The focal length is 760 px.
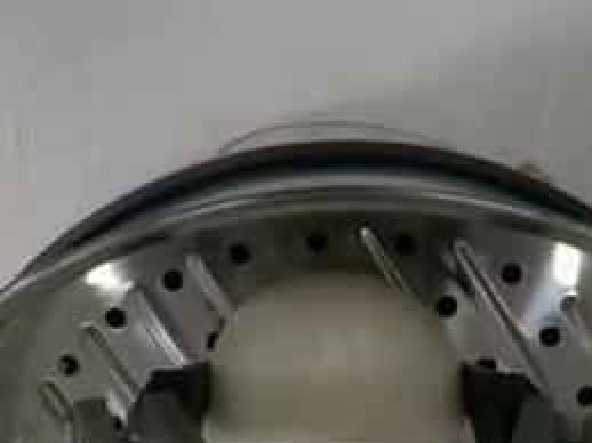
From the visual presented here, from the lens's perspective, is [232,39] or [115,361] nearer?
[115,361]

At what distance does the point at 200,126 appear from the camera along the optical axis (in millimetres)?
377

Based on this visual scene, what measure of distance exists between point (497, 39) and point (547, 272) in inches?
6.83

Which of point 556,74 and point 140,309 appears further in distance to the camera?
point 556,74

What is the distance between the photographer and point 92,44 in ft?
1.21

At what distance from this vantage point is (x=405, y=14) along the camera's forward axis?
36.8cm

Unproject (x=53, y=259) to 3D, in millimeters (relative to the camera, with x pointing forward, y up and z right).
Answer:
(199, -10, -63)

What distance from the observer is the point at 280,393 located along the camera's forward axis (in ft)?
0.74

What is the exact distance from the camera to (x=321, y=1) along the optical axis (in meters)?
0.37

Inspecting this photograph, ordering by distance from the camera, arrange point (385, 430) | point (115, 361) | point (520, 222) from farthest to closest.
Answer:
point (115, 361)
point (385, 430)
point (520, 222)

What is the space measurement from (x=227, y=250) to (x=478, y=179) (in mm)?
94

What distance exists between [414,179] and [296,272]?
0.08 metres

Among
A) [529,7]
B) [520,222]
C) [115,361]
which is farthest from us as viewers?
[529,7]

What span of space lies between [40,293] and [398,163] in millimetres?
99

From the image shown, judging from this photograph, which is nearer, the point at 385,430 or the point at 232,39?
the point at 385,430

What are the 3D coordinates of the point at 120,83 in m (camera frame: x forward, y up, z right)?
(0.373, 0.068, -0.087)

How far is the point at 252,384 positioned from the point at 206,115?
183 millimetres

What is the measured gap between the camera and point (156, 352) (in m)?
0.24

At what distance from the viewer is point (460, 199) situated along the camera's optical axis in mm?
160

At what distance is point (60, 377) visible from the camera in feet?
0.81

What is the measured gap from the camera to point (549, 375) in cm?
24.3

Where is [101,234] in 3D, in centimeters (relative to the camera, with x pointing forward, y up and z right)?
(20.3, -0.3, -5.2)

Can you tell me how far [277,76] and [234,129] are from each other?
0.03 meters
